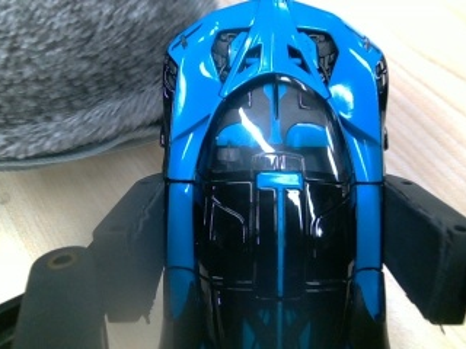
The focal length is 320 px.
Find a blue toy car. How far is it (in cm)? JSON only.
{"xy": [274, 134], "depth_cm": 7.8}
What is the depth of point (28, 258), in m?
0.14
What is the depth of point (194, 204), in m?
0.08
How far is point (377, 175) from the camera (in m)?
0.08
